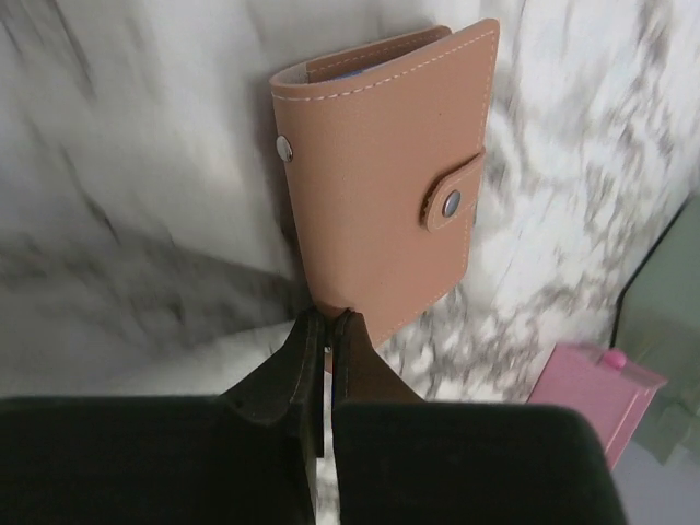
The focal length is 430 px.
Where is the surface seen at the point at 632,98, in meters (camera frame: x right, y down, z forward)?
(0.187, -0.113, 0.283)

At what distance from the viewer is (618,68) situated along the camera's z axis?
0.249 m

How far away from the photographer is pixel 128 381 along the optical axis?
0.119m

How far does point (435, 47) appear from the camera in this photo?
0.111 metres

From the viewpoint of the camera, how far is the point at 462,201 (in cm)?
15.5

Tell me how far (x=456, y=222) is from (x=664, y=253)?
0.450 m

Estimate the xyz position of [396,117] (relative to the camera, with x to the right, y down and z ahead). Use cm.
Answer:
(1.1, -3.9, 11.2)

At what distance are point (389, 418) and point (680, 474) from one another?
3.229 feet

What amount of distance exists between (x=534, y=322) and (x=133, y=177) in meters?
0.303

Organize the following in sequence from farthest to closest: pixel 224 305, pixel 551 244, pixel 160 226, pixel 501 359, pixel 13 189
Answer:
pixel 501 359 > pixel 551 244 > pixel 224 305 > pixel 160 226 > pixel 13 189

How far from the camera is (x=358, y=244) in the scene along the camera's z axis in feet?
0.415

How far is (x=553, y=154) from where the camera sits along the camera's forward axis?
9.35 inches

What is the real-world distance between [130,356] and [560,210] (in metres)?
0.258

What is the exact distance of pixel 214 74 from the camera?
10.2cm

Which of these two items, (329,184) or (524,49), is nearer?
(329,184)

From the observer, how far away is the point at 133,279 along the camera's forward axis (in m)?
0.109

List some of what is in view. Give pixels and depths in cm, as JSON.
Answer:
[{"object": "card holder", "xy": [377, 186], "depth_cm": 12.0}]

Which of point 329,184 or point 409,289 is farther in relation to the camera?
point 409,289
